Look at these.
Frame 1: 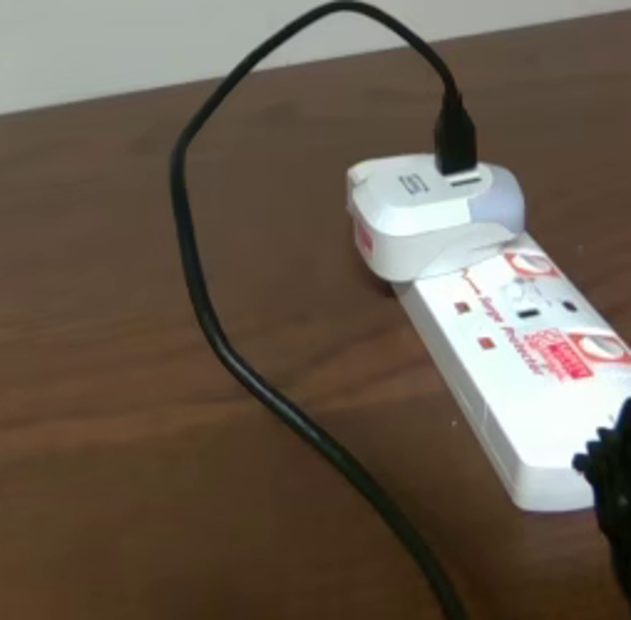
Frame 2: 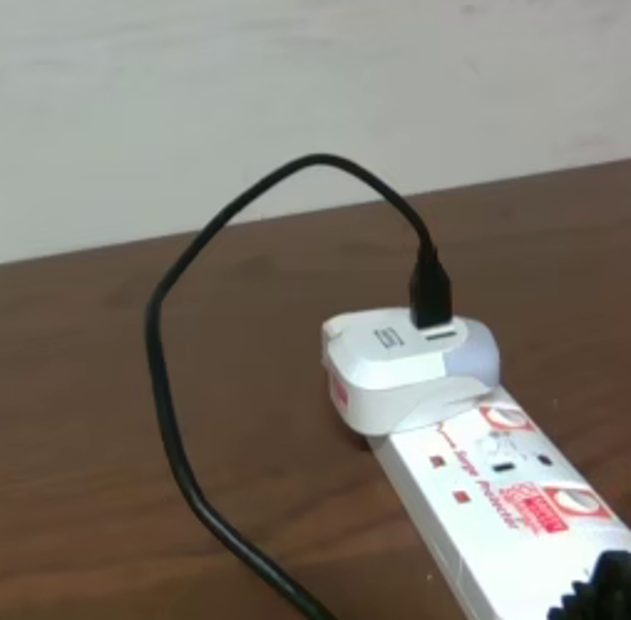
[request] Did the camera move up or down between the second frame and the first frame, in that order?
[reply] down
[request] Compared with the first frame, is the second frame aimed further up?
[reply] yes
